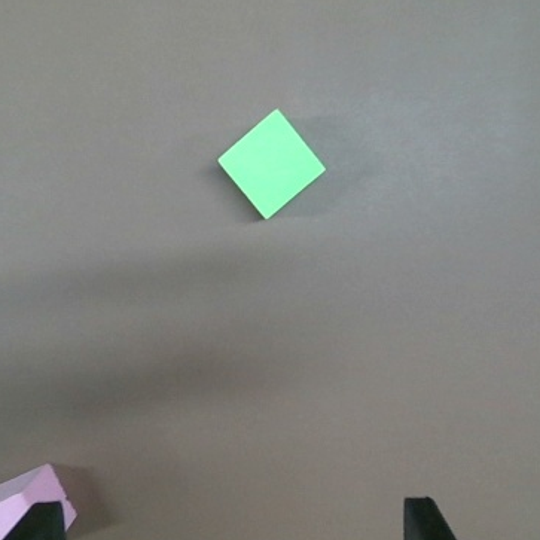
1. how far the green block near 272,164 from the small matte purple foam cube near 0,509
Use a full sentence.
Measured point to point, the green block near 272,164 and the small matte purple foam cube near 0,509 are 0.366m apart.
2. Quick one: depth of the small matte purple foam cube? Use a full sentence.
The range from the camera to the small matte purple foam cube is 0.483m.
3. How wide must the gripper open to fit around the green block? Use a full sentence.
The span of the green block from edge to edge is 0.059m.
